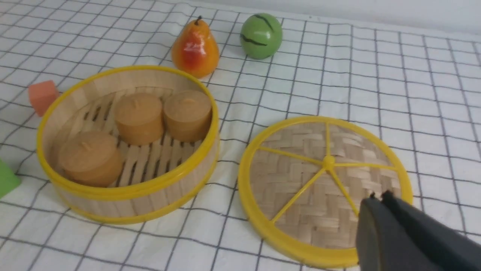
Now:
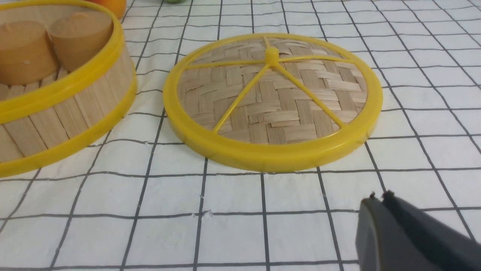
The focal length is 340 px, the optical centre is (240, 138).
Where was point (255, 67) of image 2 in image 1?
[314, 167]
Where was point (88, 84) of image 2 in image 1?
[189, 171]
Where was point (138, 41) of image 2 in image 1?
[223, 101]
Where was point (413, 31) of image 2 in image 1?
[460, 133]
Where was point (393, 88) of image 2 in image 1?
[424, 199]
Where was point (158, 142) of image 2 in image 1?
[228, 215]
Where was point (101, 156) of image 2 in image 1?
[188, 222]
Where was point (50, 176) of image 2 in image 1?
[152, 231]
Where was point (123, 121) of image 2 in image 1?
[205, 188]
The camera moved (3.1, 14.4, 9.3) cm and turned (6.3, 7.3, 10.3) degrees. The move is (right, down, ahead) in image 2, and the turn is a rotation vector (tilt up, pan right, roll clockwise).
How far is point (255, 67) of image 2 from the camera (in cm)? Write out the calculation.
Match in image 1: (314, 167)
Lens distortion: small
With the camera's turn undone = (314, 167) rotated by (-6.3, -7.3, -10.3) degrees = (278, 194)
Disparity in y = 194 - 67 = 127 px
Pixels from centre = 194 - 138 = 56 px
Depth = (focal length × move down - pixels from centre × move ahead) / disparity = (340 × 14.4 - 56 × 9.3) / 127 = (4896 - 520.8) / 127 = 4375.2 / 127 = 34.5 cm
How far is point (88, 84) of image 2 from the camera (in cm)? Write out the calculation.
Match in image 1: (189, 171)
Lens distortion: small
With the camera's turn undone = (189, 171) rotated by (-6.3, -7.3, -10.3) degrees = (153, 224)
Disparity in y = 224 - 84 = 140 px
Pixels from centre = 224 - 138 = 86 px
Depth = (focal length × move down - pixels from centre × move ahead) / disparity = (340 × 14.4 - 86 × 9.3) / 140 = (4896 - 799.8) / 140 = 4096.2 / 140 = 29.3 cm
